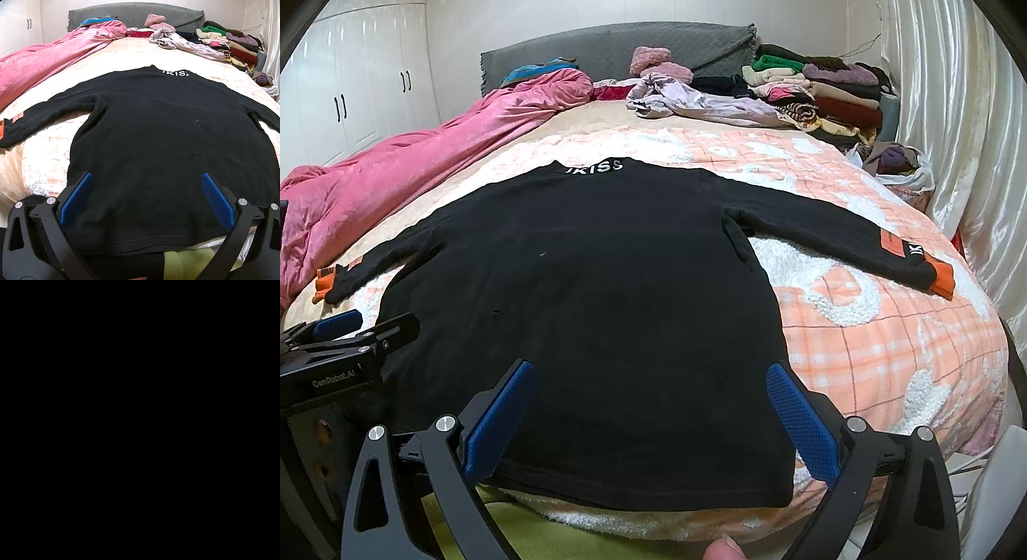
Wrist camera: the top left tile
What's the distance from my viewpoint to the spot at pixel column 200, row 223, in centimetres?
The depth is 12.7 cm.
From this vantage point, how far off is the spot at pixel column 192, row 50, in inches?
That's 29.5 in.
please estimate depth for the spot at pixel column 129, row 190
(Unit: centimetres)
Its depth is about 15.5 cm.
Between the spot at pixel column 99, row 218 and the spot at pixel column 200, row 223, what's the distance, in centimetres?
My estimate is 12.4 cm.
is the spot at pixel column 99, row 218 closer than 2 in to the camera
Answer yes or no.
No
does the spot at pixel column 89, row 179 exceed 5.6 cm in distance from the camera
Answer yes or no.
Yes
